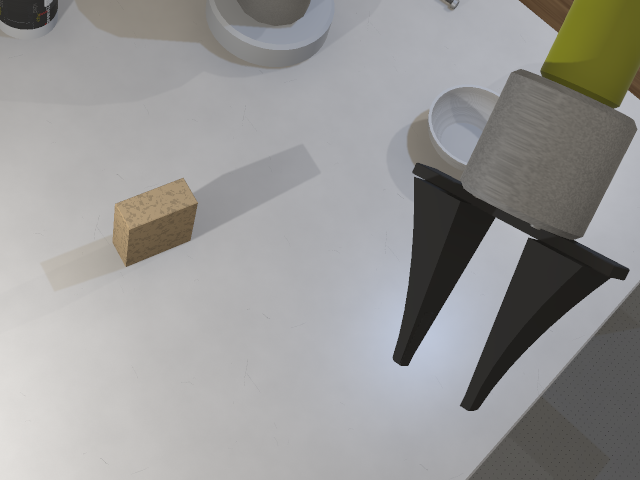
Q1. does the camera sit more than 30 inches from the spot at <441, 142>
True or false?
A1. true

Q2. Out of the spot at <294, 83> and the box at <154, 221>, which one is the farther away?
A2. The spot at <294, 83>, by depth.

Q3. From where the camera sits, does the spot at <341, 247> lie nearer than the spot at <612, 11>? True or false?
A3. false

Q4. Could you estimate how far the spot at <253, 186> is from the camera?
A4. Around 39.2 inches.

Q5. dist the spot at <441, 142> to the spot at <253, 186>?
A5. Close to 7.8 inches.

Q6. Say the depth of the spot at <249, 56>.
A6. Looks like 41.3 inches.

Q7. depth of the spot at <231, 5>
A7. 41.2 inches.

